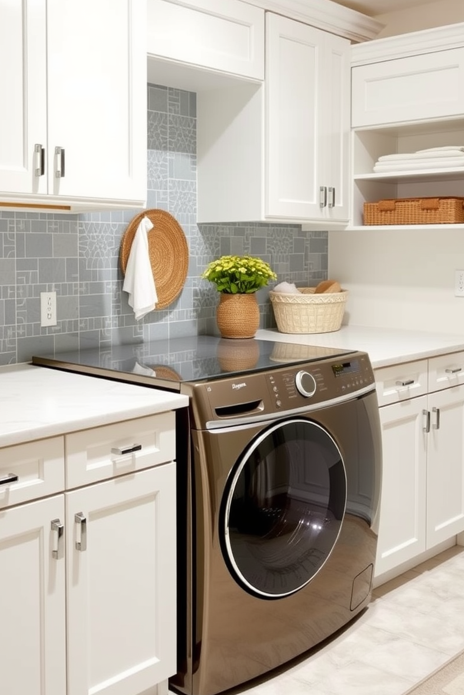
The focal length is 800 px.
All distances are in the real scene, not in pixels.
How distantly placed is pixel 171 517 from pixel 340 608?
2.71 feet

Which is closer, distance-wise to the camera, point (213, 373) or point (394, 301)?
point (213, 373)

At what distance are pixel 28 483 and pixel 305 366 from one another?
981mm

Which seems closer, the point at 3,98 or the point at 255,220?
the point at 3,98

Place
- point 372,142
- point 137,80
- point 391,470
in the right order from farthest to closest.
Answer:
point 372,142, point 391,470, point 137,80

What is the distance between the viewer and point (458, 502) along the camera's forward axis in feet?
11.3

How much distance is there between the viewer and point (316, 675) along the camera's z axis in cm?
249

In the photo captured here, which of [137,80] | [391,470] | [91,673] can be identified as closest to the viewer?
[91,673]

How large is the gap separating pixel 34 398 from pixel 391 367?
1.40 metres

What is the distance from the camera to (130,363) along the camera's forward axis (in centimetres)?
252

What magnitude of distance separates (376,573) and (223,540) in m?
0.99

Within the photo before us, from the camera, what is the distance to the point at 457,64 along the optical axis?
317 cm

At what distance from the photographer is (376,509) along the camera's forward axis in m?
2.82

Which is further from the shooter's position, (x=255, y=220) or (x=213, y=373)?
(x=255, y=220)

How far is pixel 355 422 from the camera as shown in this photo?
8.73 ft

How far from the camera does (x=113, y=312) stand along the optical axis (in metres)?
2.95

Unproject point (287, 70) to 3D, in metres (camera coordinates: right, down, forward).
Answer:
(0.22, -1.09, 3.11)

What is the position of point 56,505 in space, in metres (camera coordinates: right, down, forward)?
(-0.42, 0.38, 1.92)

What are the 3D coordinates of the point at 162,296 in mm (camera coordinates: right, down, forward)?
(-273, -197, 3103)

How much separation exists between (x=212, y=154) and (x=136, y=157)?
0.81 metres

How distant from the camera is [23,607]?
1872mm

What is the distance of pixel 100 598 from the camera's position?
2046 mm

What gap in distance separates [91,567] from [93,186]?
3.53 ft
